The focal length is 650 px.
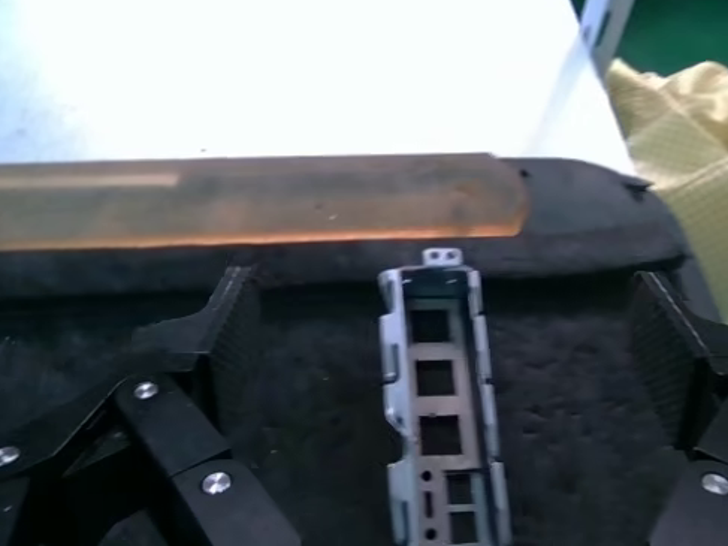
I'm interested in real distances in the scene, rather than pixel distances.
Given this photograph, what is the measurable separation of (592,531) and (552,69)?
0.26m

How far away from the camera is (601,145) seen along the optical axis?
33.6 cm

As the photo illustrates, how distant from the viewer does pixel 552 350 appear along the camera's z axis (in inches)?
9.65

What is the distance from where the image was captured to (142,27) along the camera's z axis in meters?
0.36

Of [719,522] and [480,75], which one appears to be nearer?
[719,522]

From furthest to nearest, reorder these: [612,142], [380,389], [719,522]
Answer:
[612,142] > [380,389] > [719,522]

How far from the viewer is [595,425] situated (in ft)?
0.75

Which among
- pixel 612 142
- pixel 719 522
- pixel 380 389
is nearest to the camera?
pixel 719 522

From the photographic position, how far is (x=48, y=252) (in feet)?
0.82

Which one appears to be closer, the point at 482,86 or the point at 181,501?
the point at 181,501

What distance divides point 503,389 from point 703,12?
198.5 centimetres

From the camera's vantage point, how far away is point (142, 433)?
0.317ft

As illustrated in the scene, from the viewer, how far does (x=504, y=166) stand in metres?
0.29

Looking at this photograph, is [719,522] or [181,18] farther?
[181,18]

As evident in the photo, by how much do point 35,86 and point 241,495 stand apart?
30.7cm

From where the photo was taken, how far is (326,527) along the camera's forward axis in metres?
0.21

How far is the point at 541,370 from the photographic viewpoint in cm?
24.1

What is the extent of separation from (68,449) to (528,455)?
0.16m

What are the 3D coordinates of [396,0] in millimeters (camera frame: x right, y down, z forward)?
(20, -163, 387)

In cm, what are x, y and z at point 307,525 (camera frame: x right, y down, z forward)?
(-1.7, 7.9, 20.8)

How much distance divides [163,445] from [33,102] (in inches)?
11.08

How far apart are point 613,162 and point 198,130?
0.688 feet

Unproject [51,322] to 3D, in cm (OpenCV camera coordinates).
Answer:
(-11.2, 1.8, 24.3)
